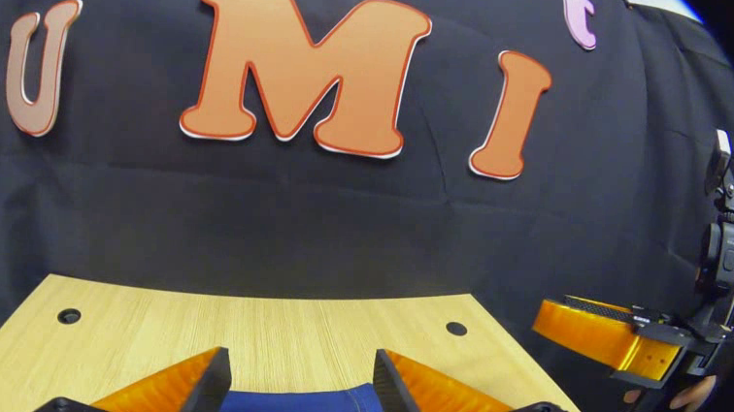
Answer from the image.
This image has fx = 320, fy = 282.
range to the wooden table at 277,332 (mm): 606
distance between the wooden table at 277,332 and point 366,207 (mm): 363
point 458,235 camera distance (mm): 739
